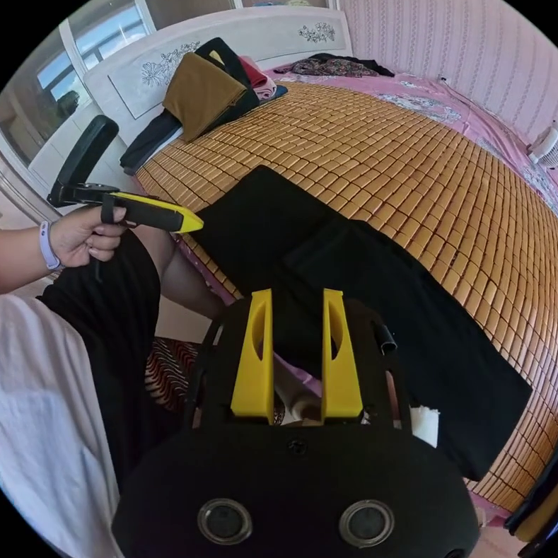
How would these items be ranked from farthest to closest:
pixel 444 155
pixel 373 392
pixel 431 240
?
pixel 444 155, pixel 431 240, pixel 373 392

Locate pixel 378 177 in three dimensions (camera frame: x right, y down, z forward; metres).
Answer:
(0.180, -0.193, 0.313)

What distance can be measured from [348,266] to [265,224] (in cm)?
13.9

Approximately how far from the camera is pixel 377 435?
0.131 feet

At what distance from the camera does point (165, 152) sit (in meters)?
0.54

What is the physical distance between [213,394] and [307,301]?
184mm

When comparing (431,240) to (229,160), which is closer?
(431,240)

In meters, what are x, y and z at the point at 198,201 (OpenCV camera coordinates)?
(-0.160, -0.153, 0.363)

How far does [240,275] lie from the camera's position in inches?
10.85

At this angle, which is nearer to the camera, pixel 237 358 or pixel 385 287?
pixel 237 358

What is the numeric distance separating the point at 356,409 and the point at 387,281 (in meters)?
0.21

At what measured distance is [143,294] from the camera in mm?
299

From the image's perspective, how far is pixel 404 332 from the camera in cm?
19.8

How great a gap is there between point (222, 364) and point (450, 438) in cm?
28.6

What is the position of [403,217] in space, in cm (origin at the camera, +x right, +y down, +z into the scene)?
(19.2, -10.0, 26.5)

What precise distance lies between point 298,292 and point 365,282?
0.09 m

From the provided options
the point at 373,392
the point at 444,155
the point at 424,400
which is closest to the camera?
the point at 373,392

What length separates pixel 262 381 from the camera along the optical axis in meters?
0.07

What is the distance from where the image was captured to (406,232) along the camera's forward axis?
253mm

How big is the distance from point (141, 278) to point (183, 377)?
191mm

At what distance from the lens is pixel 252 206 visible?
1.030 ft

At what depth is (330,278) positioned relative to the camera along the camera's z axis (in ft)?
0.79

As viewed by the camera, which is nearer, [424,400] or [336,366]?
[336,366]
